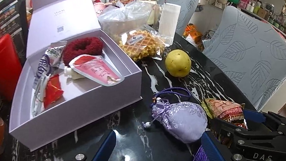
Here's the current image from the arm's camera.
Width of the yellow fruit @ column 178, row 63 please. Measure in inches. 2.0 in
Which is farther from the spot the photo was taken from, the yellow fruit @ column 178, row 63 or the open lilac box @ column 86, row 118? the yellow fruit
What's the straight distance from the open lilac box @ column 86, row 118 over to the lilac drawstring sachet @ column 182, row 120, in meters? 0.132 m
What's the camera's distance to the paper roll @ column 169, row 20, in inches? 12.0 in
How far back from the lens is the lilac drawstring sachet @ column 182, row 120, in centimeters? 15.2 cm
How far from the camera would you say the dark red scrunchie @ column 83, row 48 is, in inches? 9.2 in
